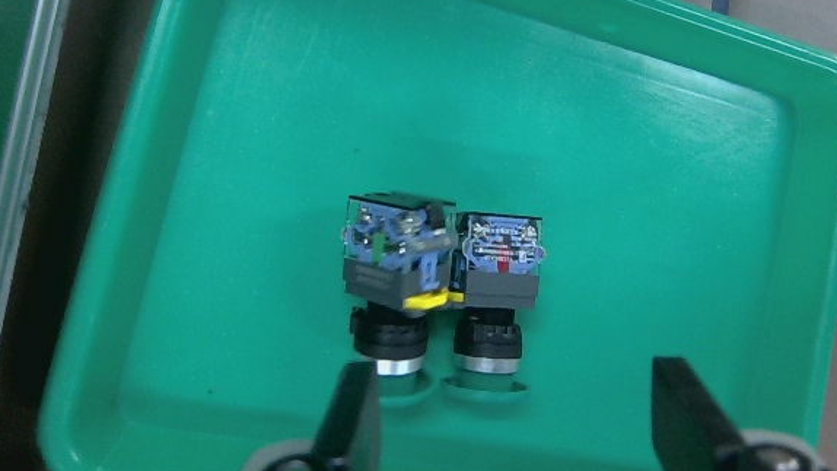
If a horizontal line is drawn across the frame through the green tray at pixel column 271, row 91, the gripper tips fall below it.
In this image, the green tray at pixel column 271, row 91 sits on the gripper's left.
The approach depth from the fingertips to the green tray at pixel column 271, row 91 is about 13.6 cm.
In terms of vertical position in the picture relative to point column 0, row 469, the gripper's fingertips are further up.
